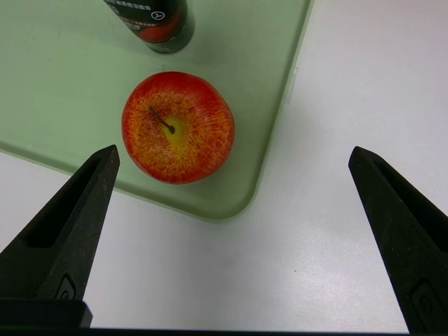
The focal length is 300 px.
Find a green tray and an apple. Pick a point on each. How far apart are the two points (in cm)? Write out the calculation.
Green tray: at (27, 68), depth ≈ 29.3 cm
Apple: at (178, 126), depth ≈ 19.9 cm
Gap across the image ≈ 17.2 cm
Depth gap = 29.3 - 19.9 = 9.4 cm
Straight-line distance = sqrt(gap across the image^2 + depth gap^2) = sqrt(17.2^2 + 9.4^2) = 19.6 cm
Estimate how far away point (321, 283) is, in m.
0.240
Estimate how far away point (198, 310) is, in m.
0.260
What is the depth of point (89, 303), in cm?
28.1
